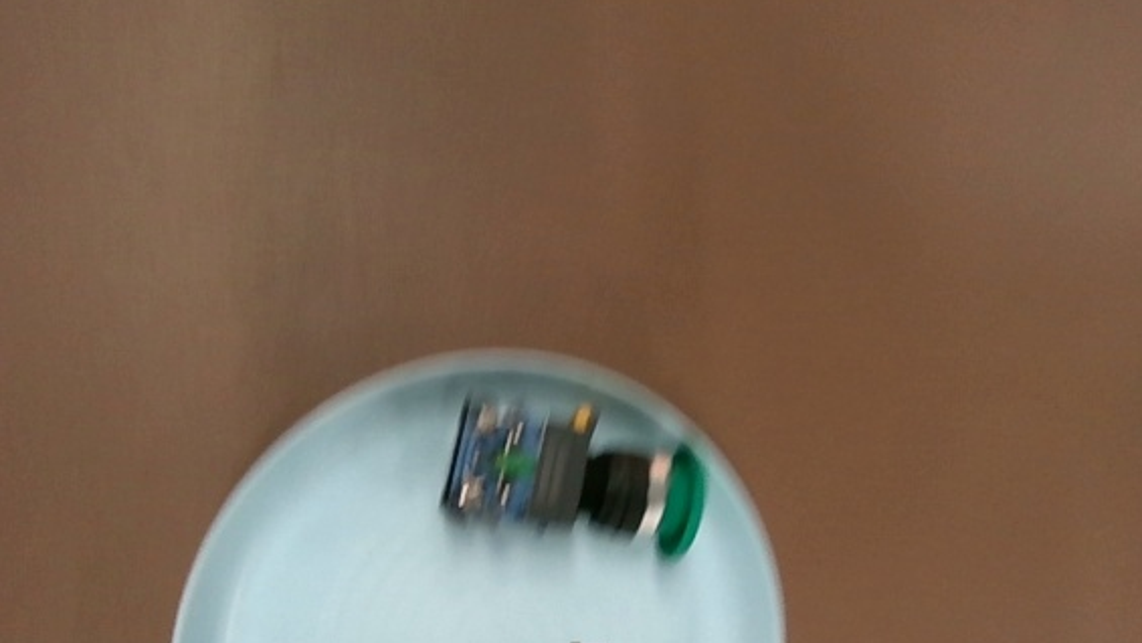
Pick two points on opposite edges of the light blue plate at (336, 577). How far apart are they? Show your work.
Real size ~ 17.4 cm
Opposite edges: (179, 609), (753, 506)
Apparent size = sqrt((753 - 179)**2 + (609 - 506)**2) = 583 px
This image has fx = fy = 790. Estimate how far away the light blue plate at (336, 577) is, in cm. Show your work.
Distance from the camera = focal length * real size / apparent size = 790 * 17.4 / 583 = 23.6 cm
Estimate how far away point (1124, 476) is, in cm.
32.8
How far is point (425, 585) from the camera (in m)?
0.248
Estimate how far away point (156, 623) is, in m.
0.227
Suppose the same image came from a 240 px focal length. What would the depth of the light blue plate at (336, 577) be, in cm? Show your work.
Distance from the camera = focal length * real size / apparent size = 240 * 17.4 / 583 = 7.2 cm
